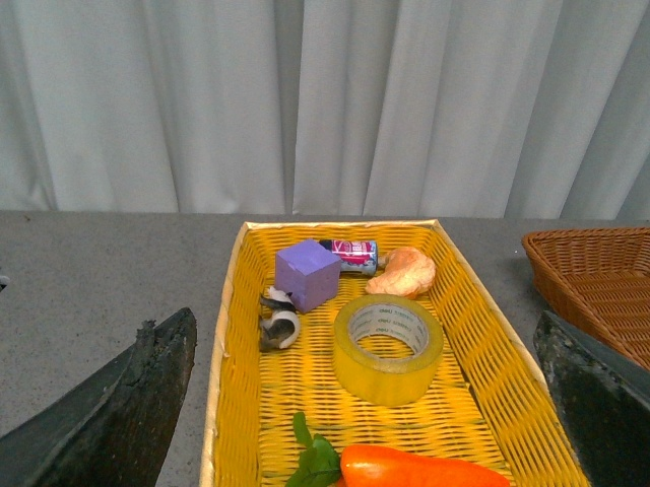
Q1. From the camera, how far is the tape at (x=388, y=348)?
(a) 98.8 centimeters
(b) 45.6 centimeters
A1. b

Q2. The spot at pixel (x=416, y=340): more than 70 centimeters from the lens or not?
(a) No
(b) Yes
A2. a

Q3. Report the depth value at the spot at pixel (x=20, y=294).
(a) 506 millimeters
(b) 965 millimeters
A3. a

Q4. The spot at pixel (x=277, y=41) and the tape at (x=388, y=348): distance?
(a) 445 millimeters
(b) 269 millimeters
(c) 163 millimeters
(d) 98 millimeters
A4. a

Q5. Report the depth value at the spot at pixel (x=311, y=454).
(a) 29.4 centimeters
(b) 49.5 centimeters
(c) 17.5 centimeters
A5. a

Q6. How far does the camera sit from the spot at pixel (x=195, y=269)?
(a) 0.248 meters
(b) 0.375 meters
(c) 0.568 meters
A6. c

